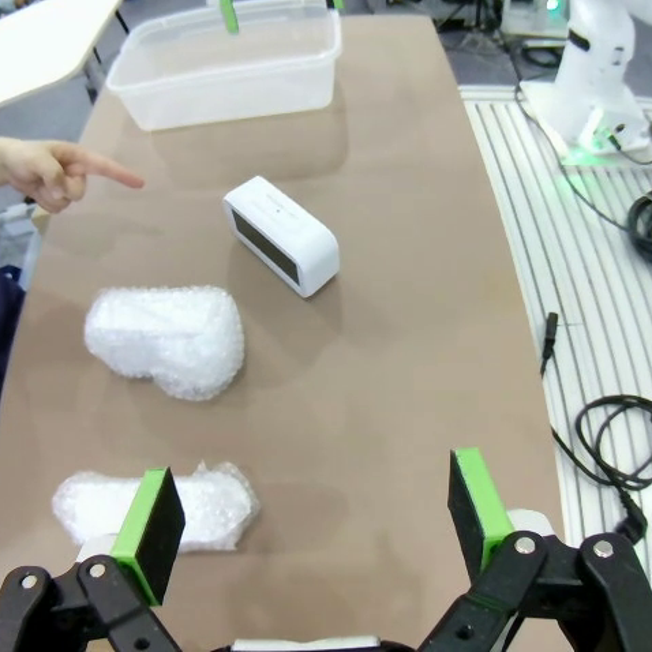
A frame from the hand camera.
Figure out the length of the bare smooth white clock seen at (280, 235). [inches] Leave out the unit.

5.5

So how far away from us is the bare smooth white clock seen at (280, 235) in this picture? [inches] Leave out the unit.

18.7

